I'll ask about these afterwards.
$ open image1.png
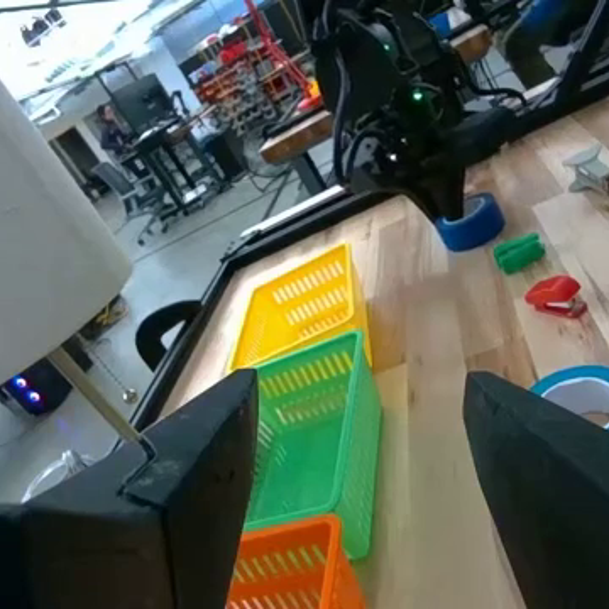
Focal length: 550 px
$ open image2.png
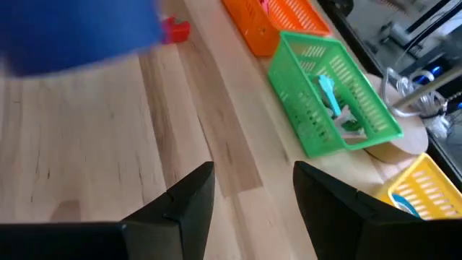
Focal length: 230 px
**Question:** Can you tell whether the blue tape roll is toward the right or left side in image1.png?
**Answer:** right

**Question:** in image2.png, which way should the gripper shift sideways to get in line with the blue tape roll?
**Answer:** left

